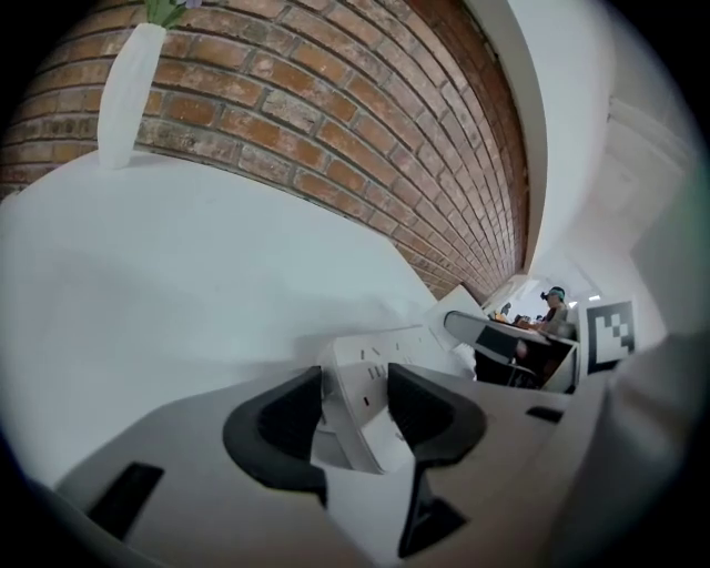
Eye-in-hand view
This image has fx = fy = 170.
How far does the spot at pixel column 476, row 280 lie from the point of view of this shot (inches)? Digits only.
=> 51.7
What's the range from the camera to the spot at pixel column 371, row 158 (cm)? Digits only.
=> 35.1
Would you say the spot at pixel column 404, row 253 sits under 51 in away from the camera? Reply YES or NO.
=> YES
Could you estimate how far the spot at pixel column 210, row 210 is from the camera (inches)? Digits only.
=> 6.6
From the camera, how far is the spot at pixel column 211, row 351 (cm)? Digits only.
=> 8.6
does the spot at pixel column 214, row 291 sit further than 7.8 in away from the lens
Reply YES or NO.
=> NO
